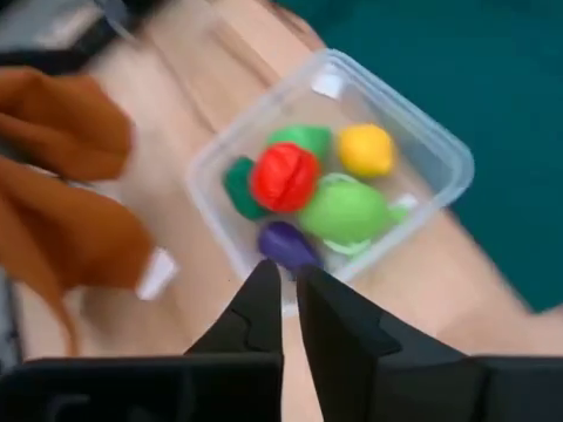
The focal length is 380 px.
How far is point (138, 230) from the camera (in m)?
0.399
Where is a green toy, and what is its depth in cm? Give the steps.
Pixel: (310, 136)
Opposite edges: (279, 130), (328, 146)
Apparent size = sqrt((328 - 279)**2 + (146 - 130)**2) = 52 px
Real size ~ 4.7 cm
Depth = focal length * real size / apparent size = 380 * 4.7 / 52 = 34.3 cm
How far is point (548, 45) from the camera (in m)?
0.299
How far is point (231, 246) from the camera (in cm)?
29.0
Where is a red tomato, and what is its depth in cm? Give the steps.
Pixel: (286, 169)
Opposite edges: (269, 207), (299, 147)
Apparent size = sqrt((299 - 269)**2 + (207 - 147)**2) = 67 px
Real size ~ 4.9 cm
Depth = focal length * real size / apparent size = 380 * 4.9 / 67 = 27.8 cm
